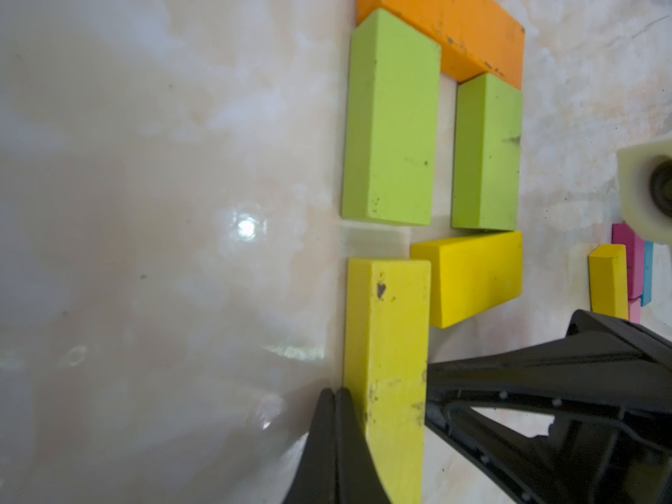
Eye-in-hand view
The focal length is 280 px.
Find the distance between the surface at (159,177) and the surface at (431,234).
Options: 21.1 cm | 10.0 cm
10.0 cm
How far back from the lens is the surface at (300,270)?
Options: 9.0 cm | 5.7 cm
9.0 cm
Check which of the surface at (159,177) and the surface at (431,234) is farther from the camera.
Options: the surface at (431,234) | the surface at (159,177)
the surface at (431,234)
What depth does the camera see the surface at (507,478) at?
Options: 16.2 cm | 4.7 cm | 10.7 cm | 7.1 cm
10.7 cm
How far into the scene is the surface at (576,439), counting from the camera?
Options: 10.0 cm | 41.1 cm | 20.3 cm
10.0 cm
How far does the camera sit from the surface at (219,198)?
Options: 15.1 cm | 7.7 cm | 3.9 cm
7.7 cm
